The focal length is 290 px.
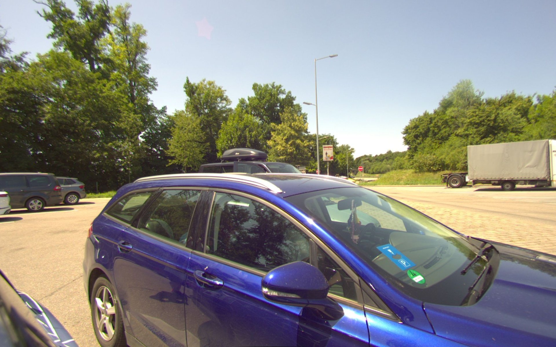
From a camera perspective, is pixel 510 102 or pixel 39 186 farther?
pixel 510 102

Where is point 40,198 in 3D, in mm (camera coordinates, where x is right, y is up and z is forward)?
(-10534, -1143, 13027)

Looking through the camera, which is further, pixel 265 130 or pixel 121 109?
pixel 265 130

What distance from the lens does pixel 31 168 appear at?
23301 mm

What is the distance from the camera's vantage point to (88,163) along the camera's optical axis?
2663 cm

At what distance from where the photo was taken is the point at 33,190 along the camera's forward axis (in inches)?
498

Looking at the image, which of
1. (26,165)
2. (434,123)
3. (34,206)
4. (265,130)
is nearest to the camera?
(34,206)

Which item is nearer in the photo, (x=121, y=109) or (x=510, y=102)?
(x=121, y=109)

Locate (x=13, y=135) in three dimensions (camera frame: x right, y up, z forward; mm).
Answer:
(-18959, 2633, 21067)

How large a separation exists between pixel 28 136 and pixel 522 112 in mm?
55169

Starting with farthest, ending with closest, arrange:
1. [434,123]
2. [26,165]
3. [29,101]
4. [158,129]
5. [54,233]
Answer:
[434,123] → [158,129] → [29,101] → [26,165] → [54,233]

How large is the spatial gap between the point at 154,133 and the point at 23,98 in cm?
1421

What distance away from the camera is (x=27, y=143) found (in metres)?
22.8

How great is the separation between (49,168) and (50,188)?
1548 centimetres

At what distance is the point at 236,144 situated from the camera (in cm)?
3437

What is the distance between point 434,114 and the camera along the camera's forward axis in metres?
49.1

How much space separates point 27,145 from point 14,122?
86.7 inches

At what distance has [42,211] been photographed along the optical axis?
1309cm

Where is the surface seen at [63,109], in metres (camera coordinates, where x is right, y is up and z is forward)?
(-19.86, 5.80, 27.30)

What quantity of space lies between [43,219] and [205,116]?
37.9 metres

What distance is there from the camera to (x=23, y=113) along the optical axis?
84.4 feet

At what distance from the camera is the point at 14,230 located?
8403mm

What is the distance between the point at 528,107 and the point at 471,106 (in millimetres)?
8111
